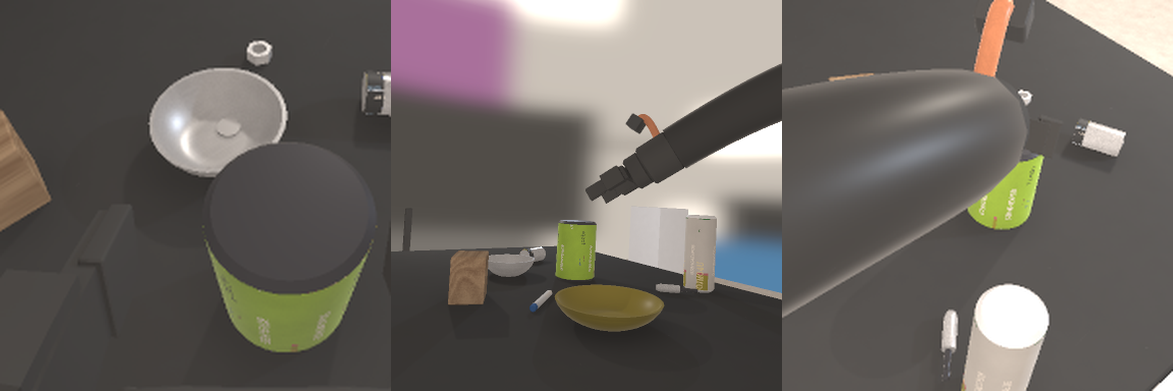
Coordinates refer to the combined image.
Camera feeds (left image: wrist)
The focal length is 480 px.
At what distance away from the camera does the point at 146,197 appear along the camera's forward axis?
340 mm

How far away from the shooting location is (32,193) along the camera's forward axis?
1.096 feet

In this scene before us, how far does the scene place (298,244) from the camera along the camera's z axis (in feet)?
0.61

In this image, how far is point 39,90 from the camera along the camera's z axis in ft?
1.38

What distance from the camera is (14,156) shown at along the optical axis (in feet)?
0.99

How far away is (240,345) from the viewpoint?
0.28 m
